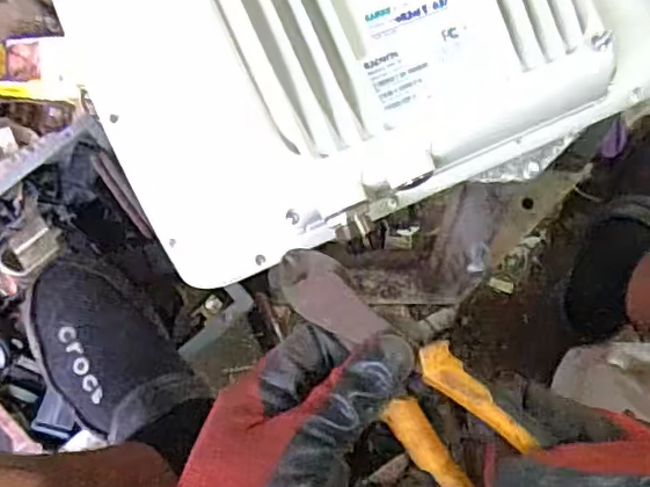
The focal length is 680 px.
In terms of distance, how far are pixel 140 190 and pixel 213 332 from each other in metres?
0.291

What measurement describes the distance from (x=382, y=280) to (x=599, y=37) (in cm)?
42.1

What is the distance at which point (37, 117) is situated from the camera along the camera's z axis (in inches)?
32.28

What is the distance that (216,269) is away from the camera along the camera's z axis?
0.399 meters

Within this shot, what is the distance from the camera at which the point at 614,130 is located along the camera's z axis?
754 millimetres

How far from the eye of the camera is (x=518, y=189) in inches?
30.18

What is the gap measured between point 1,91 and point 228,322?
0.391 meters

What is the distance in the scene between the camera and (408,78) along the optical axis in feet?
1.247

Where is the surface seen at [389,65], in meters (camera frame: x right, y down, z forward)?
(0.037, -0.097, 0.380)

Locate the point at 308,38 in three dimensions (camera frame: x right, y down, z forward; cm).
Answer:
(-0.7, -11.0, 37.5)

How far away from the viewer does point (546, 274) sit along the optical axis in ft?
2.537

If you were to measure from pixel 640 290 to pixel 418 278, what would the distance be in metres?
0.236

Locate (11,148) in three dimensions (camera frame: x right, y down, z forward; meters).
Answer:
(-0.341, -0.101, 0.778)

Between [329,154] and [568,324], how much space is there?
1.605ft

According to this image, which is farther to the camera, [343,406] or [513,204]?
[513,204]

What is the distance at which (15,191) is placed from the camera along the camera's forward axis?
695mm

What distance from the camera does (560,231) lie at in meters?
0.773

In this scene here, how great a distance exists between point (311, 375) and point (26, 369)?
0.474m

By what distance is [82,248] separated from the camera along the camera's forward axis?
2.370 ft
